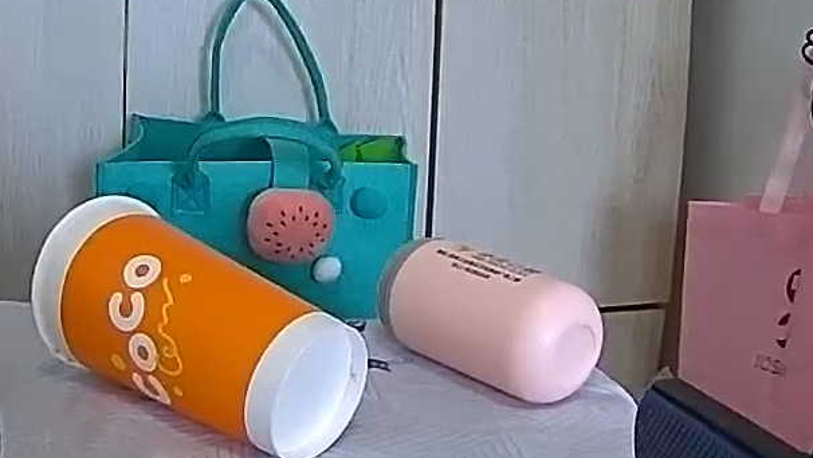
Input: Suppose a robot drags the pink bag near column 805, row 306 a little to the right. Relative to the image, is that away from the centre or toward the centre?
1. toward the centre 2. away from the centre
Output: 2.
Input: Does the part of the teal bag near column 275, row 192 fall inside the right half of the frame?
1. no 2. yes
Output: 1.
